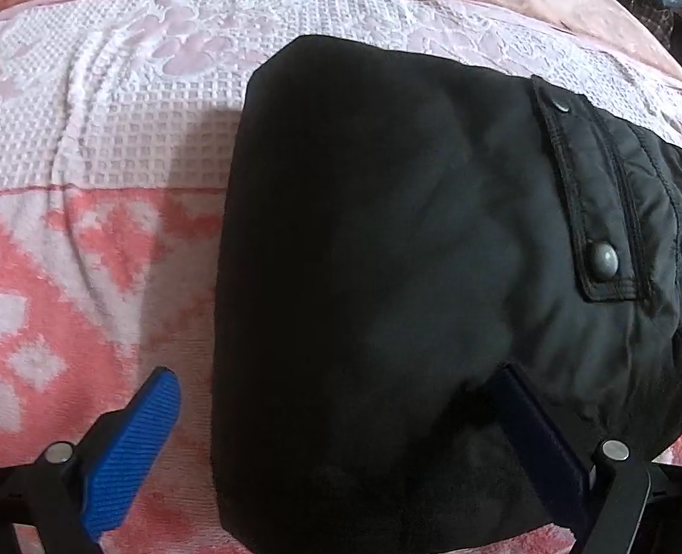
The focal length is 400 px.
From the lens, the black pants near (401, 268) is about 0.126 m away.
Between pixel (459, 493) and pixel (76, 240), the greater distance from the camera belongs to pixel (76, 240).
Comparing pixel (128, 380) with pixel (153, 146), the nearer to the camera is pixel (128, 380).
